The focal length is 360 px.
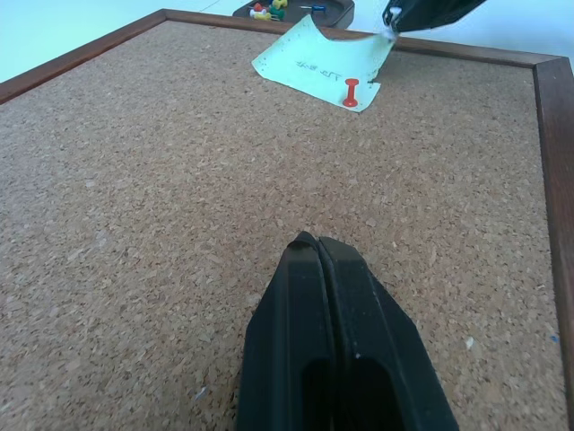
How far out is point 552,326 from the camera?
93 millimetres

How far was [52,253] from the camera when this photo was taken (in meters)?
0.114

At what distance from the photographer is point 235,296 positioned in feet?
0.334

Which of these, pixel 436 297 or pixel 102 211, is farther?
pixel 102 211

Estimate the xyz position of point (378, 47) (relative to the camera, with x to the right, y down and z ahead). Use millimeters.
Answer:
(53, -98, 202)

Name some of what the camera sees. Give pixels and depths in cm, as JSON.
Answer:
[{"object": "red pushpin", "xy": [352, 91], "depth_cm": 17.3}]

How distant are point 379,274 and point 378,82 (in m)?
0.128

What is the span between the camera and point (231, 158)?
0.147 metres

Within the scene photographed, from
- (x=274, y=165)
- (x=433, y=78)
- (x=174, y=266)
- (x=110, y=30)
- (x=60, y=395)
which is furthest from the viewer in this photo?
(x=110, y=30)

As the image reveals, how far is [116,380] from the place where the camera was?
0.282 ft

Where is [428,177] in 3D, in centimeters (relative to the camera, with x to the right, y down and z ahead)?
(5.5, -1.5, 13.6)

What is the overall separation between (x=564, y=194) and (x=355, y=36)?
0.547 ft

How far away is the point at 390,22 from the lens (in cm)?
16.6

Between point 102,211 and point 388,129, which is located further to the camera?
point 388,129

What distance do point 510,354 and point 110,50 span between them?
27.4 cm

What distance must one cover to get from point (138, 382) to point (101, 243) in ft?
0.168

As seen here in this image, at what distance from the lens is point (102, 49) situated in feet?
0.776

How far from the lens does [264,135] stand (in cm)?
15.9
